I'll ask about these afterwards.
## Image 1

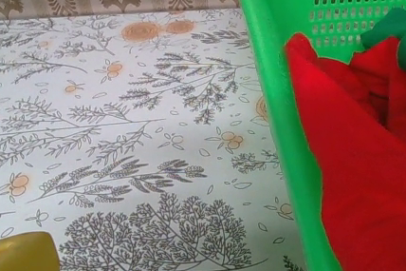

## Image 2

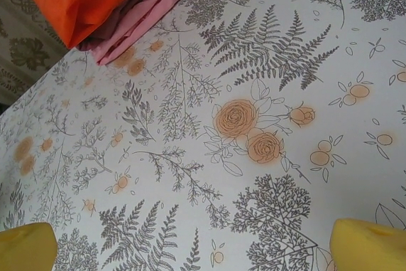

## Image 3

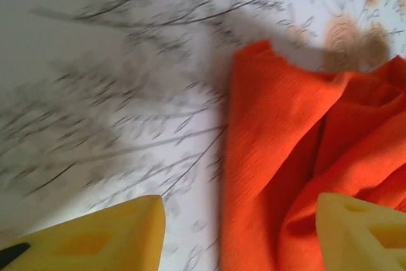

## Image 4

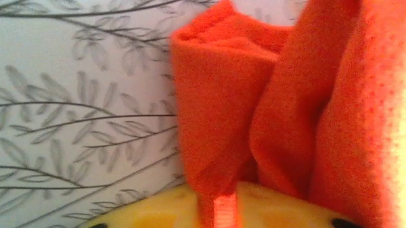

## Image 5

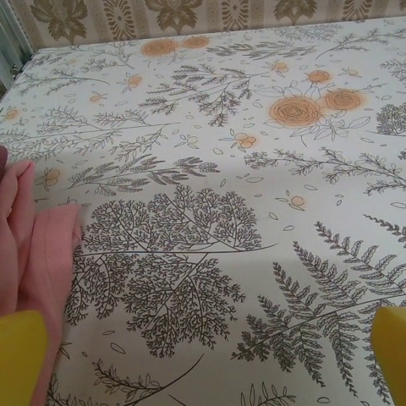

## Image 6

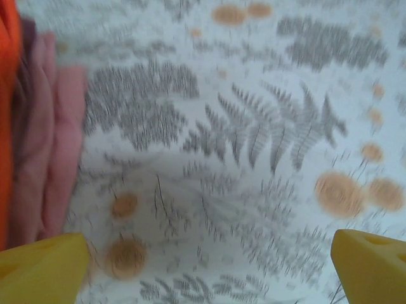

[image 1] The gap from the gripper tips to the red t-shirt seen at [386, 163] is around 0.05 meters.
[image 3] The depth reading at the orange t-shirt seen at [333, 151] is 0.16 meters.
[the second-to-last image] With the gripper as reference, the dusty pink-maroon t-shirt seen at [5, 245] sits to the left.
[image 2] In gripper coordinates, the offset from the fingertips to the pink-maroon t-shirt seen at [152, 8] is 0.05 meters to the left, 0.06 meters up and 0.36 meters forward.
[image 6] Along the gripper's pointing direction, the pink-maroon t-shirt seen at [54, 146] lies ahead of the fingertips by 0.11 meters.
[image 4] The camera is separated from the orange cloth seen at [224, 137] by 0.08 meters.
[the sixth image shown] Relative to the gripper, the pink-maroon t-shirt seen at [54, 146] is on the left.
